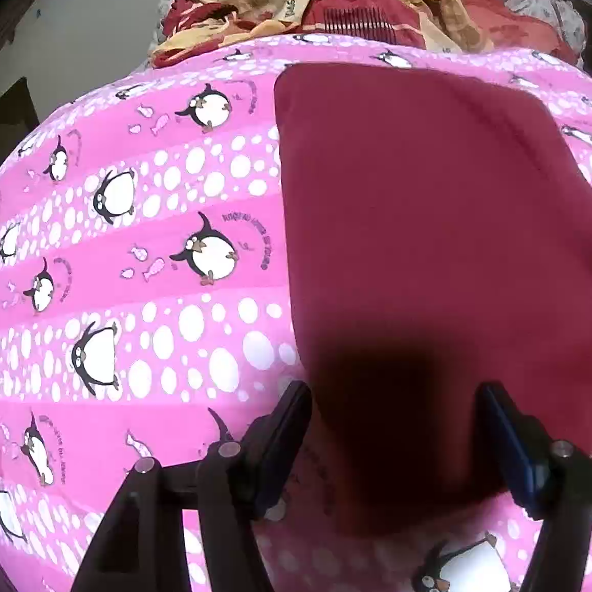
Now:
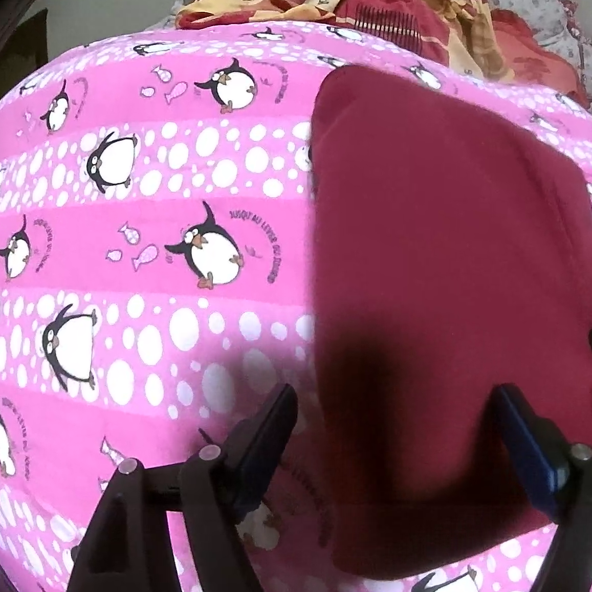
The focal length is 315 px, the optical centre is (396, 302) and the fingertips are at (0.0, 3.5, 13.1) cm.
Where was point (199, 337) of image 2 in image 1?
[204, 328]
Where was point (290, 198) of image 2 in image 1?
[274, 193]
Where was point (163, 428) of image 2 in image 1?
[178, 412]
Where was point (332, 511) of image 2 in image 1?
[335, 483]
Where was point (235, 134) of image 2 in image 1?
[218, 149]
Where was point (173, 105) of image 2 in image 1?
[160, 136]
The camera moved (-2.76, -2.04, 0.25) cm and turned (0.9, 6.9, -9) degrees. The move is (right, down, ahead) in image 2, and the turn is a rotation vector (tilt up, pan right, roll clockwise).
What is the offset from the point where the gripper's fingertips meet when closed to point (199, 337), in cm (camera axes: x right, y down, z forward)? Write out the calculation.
In image 1: (204, 328)
Lens distortion: significant, but it mostly cancels in the depth
Without the rotation = (204, 328) rotated by (-0.9, -6.9, 9) degrees = (145, 299)
Parallax in x = 145 − 199 = -54 px
Pixels from centre = 145 − 396 = -251 px
Depth = (focal length × move right − pixels from centre × move ahead) / parallax = (315 × (-2.76) − (-251) × 0.25) / (-54) = (-869.4 − (-62.75)) / (-54) = -806.65 / (-54) = 14.9 cm
Right of the camera ≈ -10.9 cm
Down from the camera ≈ 2.0 cm
Offset = (right, down, depth) − fingertips = (-10.9, 2.0, 14.9) − (0.0, 3.5, 13.1) = (-10.9, -1.5, 1.8) cm
Between the fingers? no
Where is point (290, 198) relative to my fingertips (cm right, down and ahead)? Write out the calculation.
In image 1: (274, 193)
Lens distortion: too large to triangulate
Estimated depth ≈ 18.4 cm
Right of the camera ≈ -6.7 cm
Down from the camera ≈ -6.6 cm
Offset = (right, down, depth) − fingertips = (-6.7, -6.6, 18.4) − (0.0, 3.5, 13.1) = (-6.7, -10.1, 5.3) cm
Between the fingers? no
